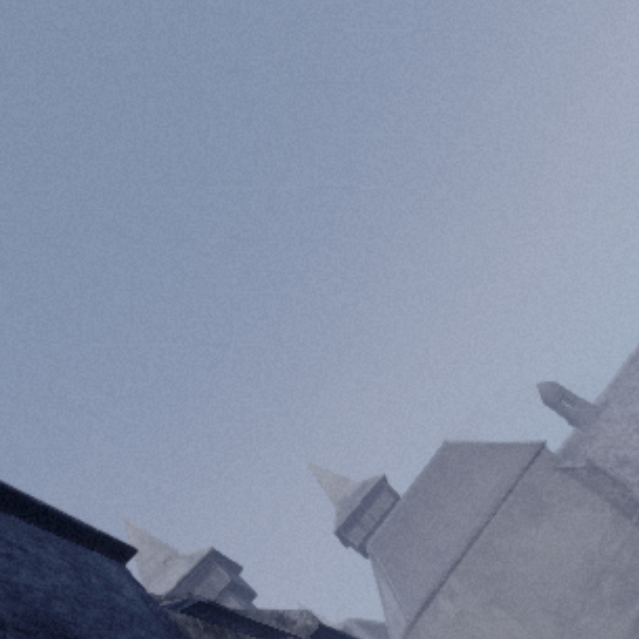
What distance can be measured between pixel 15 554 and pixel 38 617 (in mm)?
927

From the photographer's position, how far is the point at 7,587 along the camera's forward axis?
5.47 metres

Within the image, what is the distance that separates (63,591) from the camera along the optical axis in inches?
251

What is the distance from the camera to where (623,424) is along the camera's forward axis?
4487cm

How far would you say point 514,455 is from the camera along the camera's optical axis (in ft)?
105

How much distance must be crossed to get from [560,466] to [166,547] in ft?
59.5

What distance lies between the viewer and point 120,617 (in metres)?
7.07

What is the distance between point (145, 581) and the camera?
3078cm

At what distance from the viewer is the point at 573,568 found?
2893 centimetres

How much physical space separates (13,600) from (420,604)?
28319mm

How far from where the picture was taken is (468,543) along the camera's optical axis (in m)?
30.7

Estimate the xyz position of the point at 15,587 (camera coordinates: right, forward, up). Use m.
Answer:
(-2.24, 5.60, -2.02)

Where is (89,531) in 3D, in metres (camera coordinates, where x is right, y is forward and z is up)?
(-2.54, 8.27, -2.39)

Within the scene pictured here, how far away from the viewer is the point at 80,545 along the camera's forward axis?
321 inches

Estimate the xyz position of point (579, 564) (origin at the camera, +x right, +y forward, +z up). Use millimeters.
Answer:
(11658, 28900, -10738)
